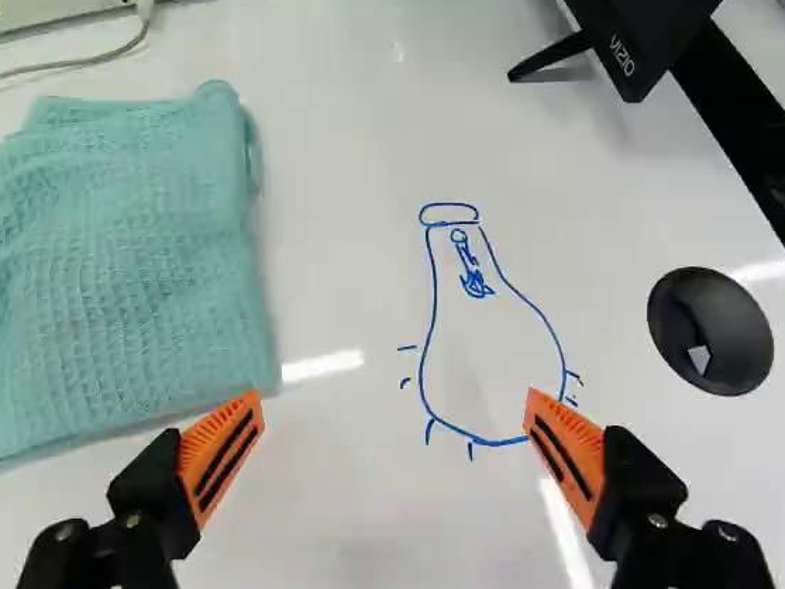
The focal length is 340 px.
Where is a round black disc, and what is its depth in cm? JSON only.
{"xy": [711, 333], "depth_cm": 22.2}
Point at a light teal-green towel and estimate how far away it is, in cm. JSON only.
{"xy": [113, 269], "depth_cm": 19.3}
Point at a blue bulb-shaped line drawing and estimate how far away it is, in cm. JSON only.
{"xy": [436, 303], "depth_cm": 22.3}
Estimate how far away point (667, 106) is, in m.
0.28
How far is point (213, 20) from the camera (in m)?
0.29
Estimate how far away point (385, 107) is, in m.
0.27
